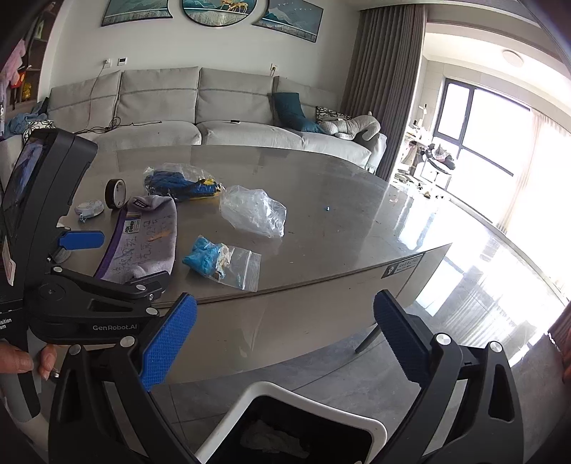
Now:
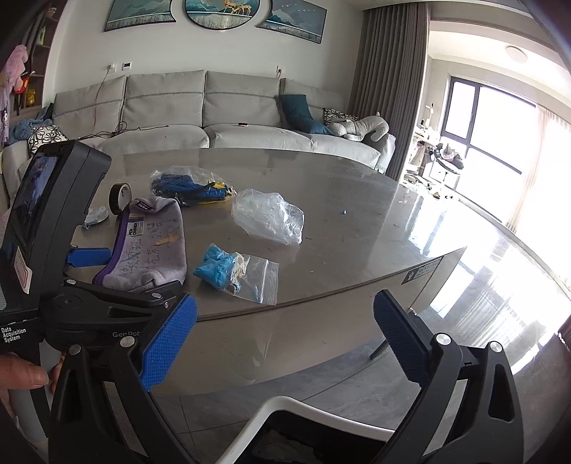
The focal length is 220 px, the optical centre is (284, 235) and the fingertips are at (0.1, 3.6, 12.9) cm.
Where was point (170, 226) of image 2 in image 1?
[164, 222]
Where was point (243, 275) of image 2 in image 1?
[227, 264]
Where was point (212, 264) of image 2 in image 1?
[199, 253]
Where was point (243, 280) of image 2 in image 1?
[227, 268]
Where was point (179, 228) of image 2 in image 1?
[172, 223]
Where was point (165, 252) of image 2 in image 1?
[157, 246]
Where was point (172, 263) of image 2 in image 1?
[161, 255]
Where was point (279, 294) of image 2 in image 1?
[261, 281]
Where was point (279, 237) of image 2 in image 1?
[262, 231]
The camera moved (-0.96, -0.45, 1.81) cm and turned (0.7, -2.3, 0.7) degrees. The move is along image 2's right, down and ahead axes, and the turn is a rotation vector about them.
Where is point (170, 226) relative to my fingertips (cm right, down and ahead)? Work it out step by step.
Match in image 1: (164, 222)
Lens distortion: too large to triangulate
Depth by eye ≈ 23.9 cm
Right of the camera ≈ -13.7 cm
Down from the camera ≈ -1.1 cm
Offset = (right, down, depth) - fingertips = (-13.7, -1.1, 23.9) - (0.1, 3.6, 12.9) = (-13.8, -4.7, 11.0) cm
Between the fingers? no
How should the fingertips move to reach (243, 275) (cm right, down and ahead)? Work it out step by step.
Match in image 1: (227, 264)
Lens distortion: small
With the camera's turn undone = (227, 264) rotated by (-0.7, 2.3, -0.7) degrees = (237, 267)
Parallax in y = 267 - 275 = -8 px, too small to triangulate
Depth by eye ≈ 20.4 cm
Right of the camera ≈ -3.9 cm
Down from the camera ≈ 3.9 cm
Offset = (right, down, depth) - fingertips = (-3.9, 3.9, 20.4) - (0.1, 3.6, 12.9) = (-4.0, 0.3, 7.5) cm
Between the fingers? no
